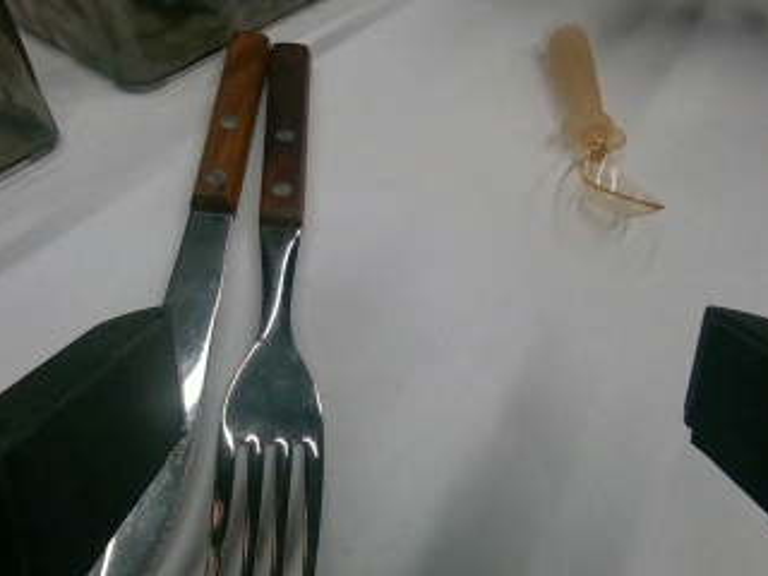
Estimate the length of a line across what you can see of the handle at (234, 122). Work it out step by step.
Actual size ≈ 1.4 cm
Endpoints: (213, 118), (253, 127)
Size in pixels = √((253 - 213)² + (127 - 118)²) = 41 px
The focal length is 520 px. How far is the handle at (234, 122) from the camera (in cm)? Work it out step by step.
Distance from the camera = focal length · actual size / size in pixels = 520 · 1.4 / 41 = 17.8 cm
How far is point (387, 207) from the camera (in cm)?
17.7
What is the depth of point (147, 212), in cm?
16.1
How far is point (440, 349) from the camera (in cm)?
14.7
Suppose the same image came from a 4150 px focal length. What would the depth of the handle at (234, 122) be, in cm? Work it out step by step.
Distance from the camera = focal length · actual size / size in pixels = 4150 · 1.4 / 41 = 141.7 cm
